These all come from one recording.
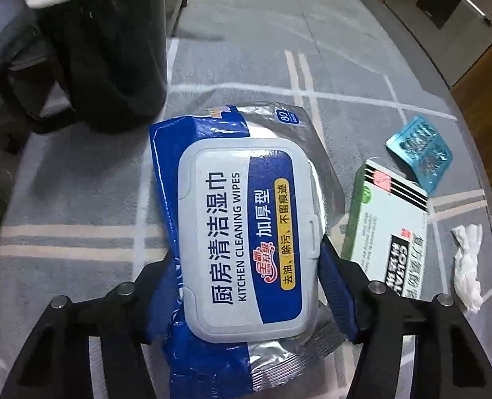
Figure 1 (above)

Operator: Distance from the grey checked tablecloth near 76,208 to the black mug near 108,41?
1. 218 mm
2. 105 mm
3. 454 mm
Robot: 2.
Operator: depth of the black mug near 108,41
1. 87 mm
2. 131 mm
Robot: 1.
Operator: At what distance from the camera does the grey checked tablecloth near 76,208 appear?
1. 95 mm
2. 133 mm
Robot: 2.
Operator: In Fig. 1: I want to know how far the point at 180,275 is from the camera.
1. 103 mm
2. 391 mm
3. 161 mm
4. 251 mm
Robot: 1.
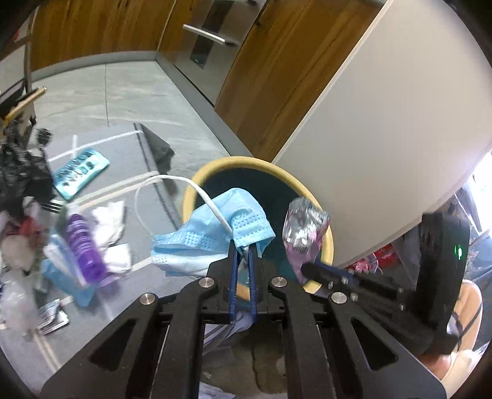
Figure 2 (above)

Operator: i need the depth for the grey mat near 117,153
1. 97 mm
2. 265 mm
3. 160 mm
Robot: 2.
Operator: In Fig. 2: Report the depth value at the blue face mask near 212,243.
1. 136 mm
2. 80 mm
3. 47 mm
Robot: 1.
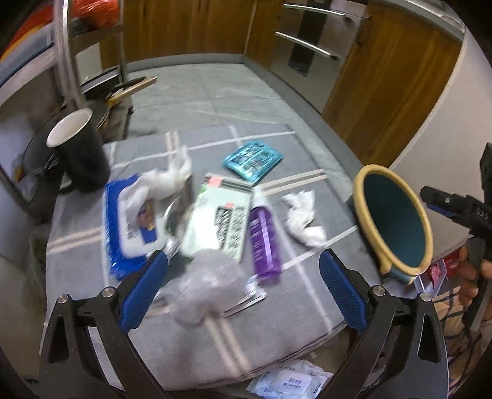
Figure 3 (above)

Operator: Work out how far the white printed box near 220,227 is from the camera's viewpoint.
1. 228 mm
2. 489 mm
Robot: 1.
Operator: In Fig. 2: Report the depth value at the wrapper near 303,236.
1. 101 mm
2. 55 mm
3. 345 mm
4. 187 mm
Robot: 4.
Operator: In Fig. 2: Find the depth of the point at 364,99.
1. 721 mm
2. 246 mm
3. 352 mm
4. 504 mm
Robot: 2.
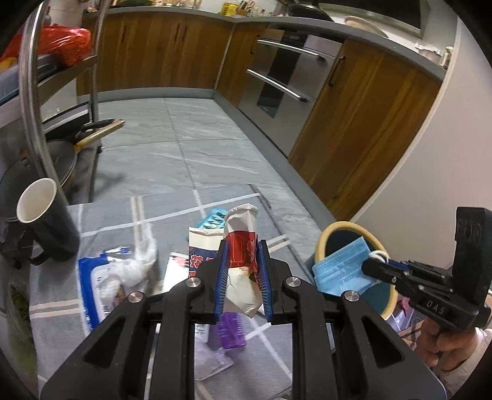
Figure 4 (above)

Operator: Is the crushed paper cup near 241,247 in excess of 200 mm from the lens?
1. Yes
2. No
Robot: 2.
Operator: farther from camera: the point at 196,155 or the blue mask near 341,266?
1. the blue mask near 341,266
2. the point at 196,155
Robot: 2.
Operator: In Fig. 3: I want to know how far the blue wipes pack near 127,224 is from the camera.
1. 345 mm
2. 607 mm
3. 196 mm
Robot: 3.
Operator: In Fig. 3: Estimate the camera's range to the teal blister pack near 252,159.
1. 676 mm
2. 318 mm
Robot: 2.
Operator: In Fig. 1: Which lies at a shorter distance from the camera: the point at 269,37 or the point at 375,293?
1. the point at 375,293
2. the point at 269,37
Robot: 1.
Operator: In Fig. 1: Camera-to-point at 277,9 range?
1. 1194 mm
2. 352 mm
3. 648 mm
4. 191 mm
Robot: 3.
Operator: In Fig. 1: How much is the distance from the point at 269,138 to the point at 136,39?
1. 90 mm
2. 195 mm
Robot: 1.
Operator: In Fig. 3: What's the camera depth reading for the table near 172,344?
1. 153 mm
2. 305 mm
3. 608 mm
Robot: 1.
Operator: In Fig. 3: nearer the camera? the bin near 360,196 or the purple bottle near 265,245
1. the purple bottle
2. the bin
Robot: 1.
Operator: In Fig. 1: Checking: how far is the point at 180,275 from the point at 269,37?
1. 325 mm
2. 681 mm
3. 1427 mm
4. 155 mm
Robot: 2.
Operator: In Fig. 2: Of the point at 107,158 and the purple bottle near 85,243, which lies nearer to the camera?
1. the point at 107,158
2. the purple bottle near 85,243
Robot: 2.
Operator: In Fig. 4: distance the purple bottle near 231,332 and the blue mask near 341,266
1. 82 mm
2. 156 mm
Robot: 2.
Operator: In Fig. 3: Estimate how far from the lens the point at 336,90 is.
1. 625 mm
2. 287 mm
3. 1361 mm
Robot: 1.
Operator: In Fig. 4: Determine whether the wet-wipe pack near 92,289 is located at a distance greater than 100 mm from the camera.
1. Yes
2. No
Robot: 1.
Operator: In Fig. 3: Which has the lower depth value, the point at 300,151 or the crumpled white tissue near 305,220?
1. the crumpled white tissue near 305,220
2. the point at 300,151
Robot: 1.
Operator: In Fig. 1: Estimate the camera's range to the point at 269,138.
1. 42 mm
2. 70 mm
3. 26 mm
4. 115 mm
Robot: 4.
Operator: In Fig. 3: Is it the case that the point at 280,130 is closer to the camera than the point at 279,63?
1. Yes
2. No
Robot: 1.
